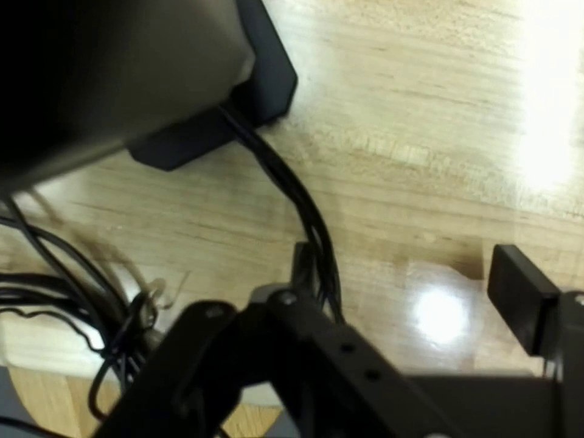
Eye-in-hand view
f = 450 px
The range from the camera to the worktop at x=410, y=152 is 16.8 cm.
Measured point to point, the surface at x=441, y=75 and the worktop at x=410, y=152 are 3.1 cm apart.
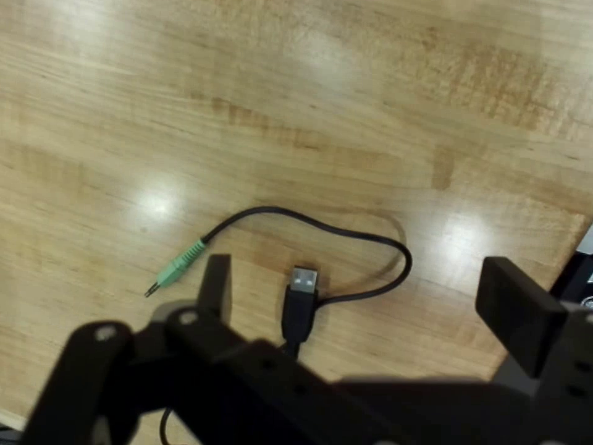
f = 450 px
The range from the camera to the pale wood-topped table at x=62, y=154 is 23.3 cm.
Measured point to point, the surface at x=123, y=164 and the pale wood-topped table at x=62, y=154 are 3.5 cm apart.
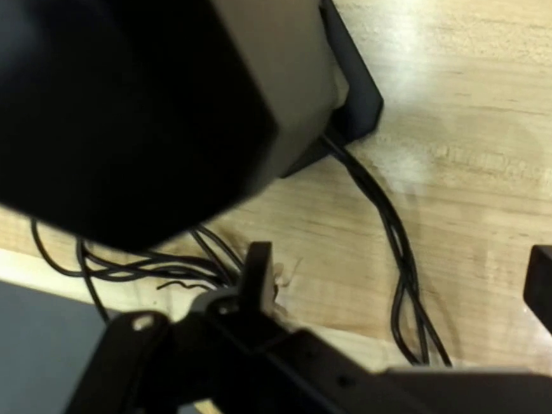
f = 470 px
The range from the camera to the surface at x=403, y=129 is 20.4 cm.
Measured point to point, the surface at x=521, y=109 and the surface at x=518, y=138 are 1.2 cm apart.
